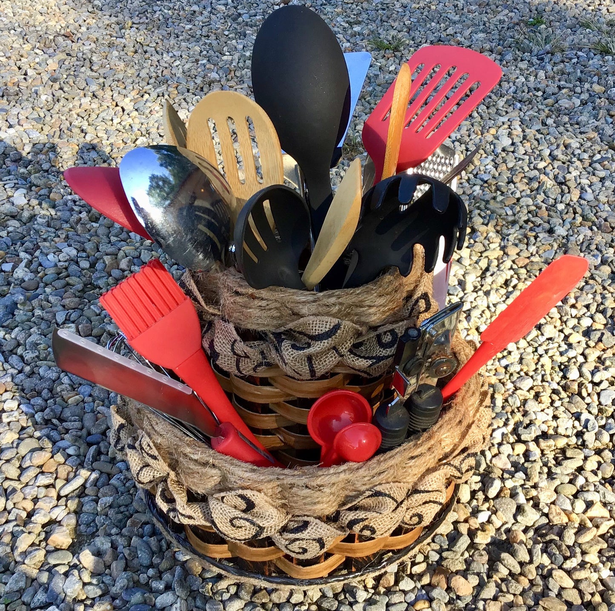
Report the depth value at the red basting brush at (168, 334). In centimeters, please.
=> About 61.1cm.
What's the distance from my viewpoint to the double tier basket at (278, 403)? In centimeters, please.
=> About 66.3cm.
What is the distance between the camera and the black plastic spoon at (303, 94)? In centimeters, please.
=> About 61.0cm.
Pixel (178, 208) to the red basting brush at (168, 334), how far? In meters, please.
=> About 0.089m.
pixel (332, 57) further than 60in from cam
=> Nope.
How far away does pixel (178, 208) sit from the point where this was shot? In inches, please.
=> About 22.9in.
